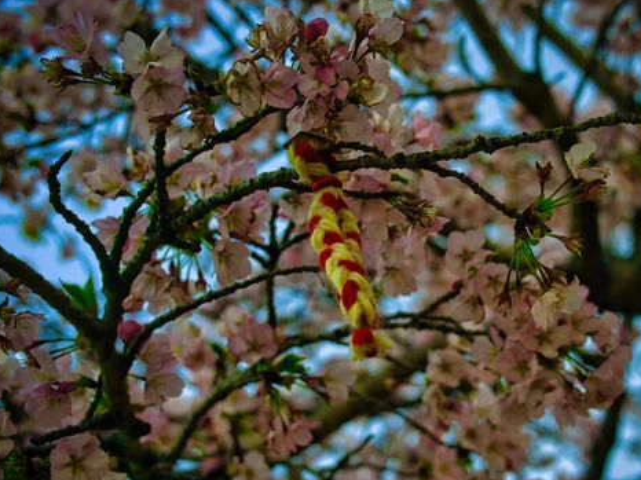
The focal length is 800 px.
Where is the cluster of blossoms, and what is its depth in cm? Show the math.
Pixel: (319, 70)
Opposite edges: (224, 85), (387, 61)
Size in pixels = √((387 − 224)² + (85 − 61)²) = 165 px
Physical size ≈ 7.0 cm
Distance = focal length × physical size ÷ size in pixels = 800 × 7.0 ÷ 165 = 33.9 cm
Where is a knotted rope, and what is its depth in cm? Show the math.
Pixel: (340, 248)
Opposite edges: (301, 138), (373, 355)
Size in pixels = √((373 − 301)² + (355 − 138)²) = 229 px
Physical size ≈ 9.2 cm
Distance = focal length × physical size ÷ size in pixels = 800 × 9.2 ÷ 229 = 32.1 cm
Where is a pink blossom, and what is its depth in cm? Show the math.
Pixel: (80, 465)
Opposite edges: (50, 455), (125, 477)
Size in pixels = √((125 − 50)² + (477 − 455)²) = 78 px
Physical size ≈ 4.0 cm
Distance = focal length × physical size ÷ size in pixels = 800 × 4.0 ÷ 78 = 41.0 cm
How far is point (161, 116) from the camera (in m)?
0.345
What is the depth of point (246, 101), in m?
0.343
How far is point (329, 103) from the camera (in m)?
0.347
